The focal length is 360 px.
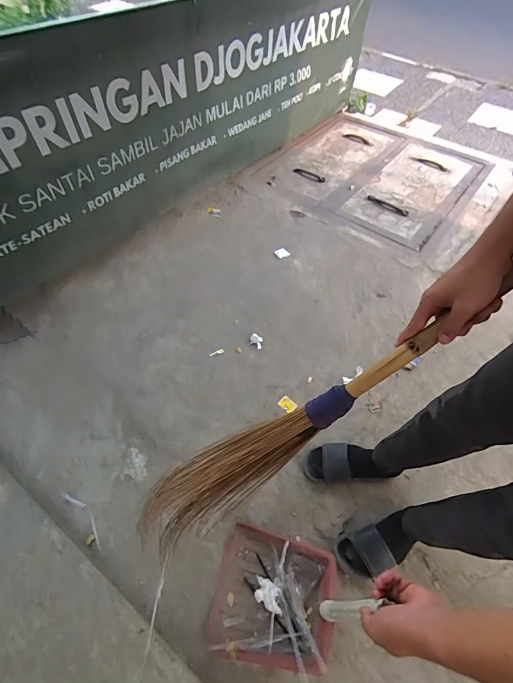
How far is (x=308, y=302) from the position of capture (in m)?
1.44

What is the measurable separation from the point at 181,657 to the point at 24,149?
144.6 centimetres

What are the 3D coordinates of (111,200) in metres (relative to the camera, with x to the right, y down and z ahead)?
(-0.569, -0.554, 1.411)

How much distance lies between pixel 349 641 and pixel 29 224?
1514 mm

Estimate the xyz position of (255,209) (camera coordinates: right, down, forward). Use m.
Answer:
(-0.005, -0.653, 1.782)

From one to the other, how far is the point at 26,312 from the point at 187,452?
808mm

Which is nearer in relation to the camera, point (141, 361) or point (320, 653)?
point (320, 653)

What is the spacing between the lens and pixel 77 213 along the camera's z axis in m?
1.35

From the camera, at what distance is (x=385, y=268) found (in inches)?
61.27

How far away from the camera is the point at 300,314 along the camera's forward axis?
1.39m

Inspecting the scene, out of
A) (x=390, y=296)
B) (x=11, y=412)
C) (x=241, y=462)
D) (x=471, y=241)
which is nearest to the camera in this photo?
(x=241, y=462)

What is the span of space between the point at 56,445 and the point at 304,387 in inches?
30.73

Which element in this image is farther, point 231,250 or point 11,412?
point 231,250

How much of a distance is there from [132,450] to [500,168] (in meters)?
2.41

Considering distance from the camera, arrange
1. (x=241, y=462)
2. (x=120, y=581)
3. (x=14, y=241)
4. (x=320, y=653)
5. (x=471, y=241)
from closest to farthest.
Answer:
(x=241, y=462)
(x=320, y=653)
(x=120, y=581)
(x=14, y=241)
(x=471, y=241)

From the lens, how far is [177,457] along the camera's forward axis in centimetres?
105.6

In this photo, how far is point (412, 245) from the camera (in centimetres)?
164.8

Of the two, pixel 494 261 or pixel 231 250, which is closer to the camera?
pixel 494 261

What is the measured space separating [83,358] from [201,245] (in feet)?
2.29

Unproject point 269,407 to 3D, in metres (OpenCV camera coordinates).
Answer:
(0.041, 0.213, 1.168)

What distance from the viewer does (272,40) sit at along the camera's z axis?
1.65m

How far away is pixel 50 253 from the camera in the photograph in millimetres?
1336

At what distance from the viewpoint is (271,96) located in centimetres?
183.8
